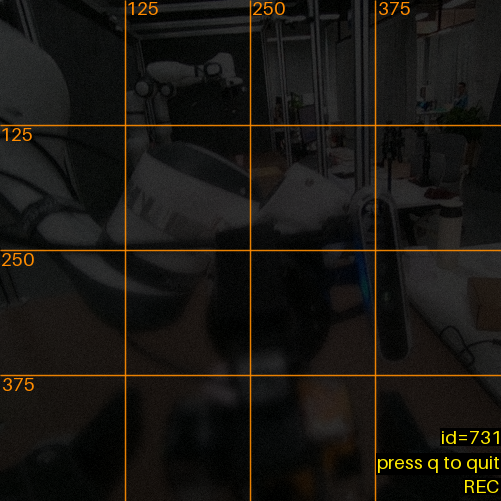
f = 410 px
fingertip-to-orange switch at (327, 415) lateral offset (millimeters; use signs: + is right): 29
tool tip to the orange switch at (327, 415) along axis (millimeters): 29
